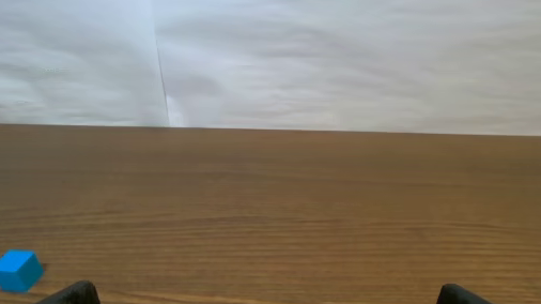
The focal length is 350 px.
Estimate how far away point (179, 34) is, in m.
0.561
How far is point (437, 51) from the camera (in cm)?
54.1
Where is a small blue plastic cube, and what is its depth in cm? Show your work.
Location: (16, 271)
Opposite edges: (3, 256), (32, 285)
Span in pixels = √((32 - 3)² + (285 - 256)²) = 41 px
True span ≈ 3.7 cm
Distance from the camera = focal length · true span / span in pixels = 350 · 3.7 / 41 = 31.6 cm
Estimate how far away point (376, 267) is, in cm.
35.0
